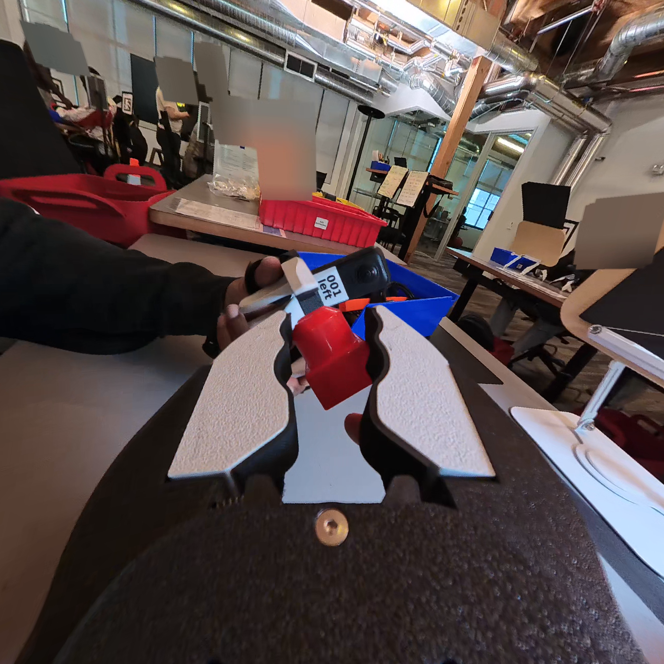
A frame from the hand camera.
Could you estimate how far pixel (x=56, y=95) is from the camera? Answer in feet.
12.2
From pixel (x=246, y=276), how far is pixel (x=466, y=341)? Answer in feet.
1.9
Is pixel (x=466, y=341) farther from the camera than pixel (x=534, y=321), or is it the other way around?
pixel (x=534, y=321)
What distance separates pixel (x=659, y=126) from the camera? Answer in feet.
11.1
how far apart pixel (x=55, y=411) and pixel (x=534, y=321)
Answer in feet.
7.9
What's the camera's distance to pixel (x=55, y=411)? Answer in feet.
0.8
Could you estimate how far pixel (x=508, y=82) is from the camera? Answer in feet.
11.2
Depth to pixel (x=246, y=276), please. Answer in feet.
0.7
